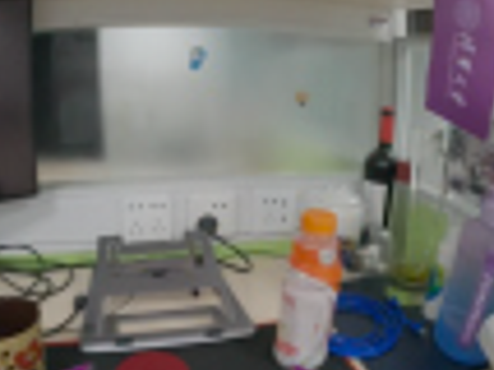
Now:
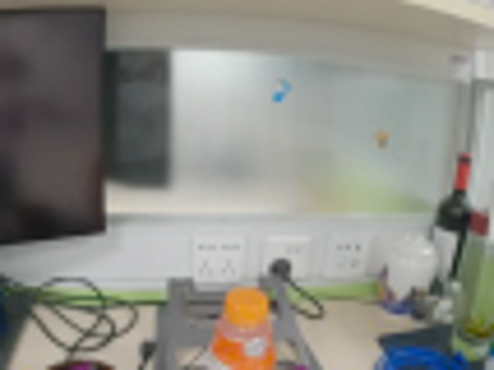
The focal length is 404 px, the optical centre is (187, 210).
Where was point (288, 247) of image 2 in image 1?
[213, 203]
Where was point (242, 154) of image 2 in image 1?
[164, 119]
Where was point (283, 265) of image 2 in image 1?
[210, 221]
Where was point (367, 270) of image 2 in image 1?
[295, 225]
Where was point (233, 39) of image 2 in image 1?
[149, 14]
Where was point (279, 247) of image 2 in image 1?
[204, 204]
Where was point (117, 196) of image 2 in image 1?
[51, 165]
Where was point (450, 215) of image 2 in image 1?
[376, 167]
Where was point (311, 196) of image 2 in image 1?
[234, 156]
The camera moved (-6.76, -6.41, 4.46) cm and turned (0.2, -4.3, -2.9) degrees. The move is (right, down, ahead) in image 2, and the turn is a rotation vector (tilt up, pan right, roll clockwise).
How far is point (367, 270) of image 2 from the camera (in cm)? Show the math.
Match in image 1: (295, 225)
Lens distortion: too large to triangulate
Depth ≈ 67.6 cm
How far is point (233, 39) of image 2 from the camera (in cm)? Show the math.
Match in image 1: (149, 14)
Lens distortion: too large to triangulate
Depth ≈ 55.7 cm
